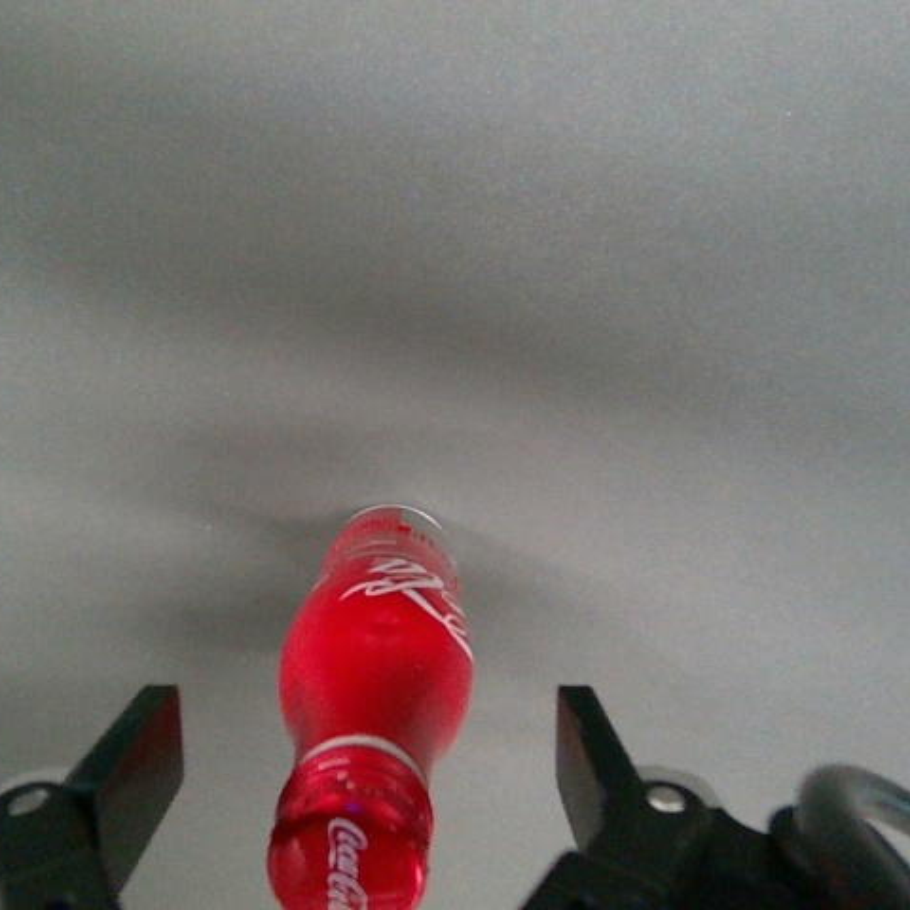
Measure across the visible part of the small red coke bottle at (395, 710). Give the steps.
True span ≈ 4.2 cm
Endpoints: (281, 704), (464, 715)
Apparent span = √((464 − 281)² + (715 − 704)²) = 183 px
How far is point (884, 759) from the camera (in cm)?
31.1
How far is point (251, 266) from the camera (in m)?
0.28
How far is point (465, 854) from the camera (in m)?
0.31
